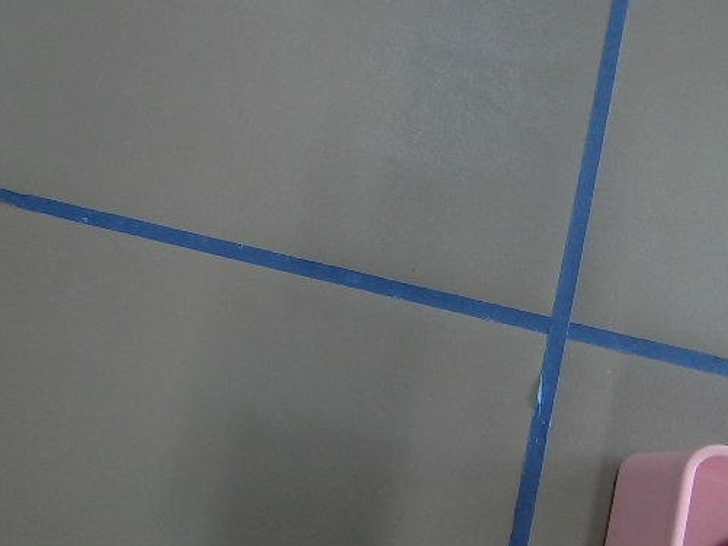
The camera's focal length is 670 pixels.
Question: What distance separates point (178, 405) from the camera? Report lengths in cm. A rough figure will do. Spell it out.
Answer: Thirty-eight centimetres.

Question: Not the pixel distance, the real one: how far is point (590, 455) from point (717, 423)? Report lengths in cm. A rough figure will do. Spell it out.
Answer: Seven centimetres.

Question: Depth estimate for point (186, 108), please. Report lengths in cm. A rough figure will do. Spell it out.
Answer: Forty-two centimetres.

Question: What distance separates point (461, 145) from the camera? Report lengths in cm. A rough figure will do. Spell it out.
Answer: Forty-one centimetres.

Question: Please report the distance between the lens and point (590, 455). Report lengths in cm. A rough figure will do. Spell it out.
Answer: Thirty-seven centimetres.

